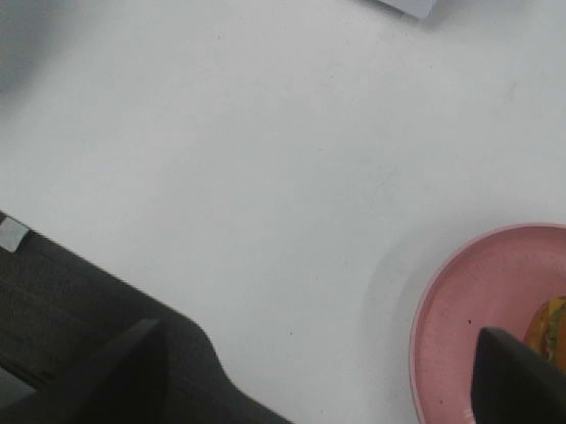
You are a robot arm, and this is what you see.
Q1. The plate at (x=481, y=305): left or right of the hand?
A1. Right

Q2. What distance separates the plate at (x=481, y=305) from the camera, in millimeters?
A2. 371 millimeters

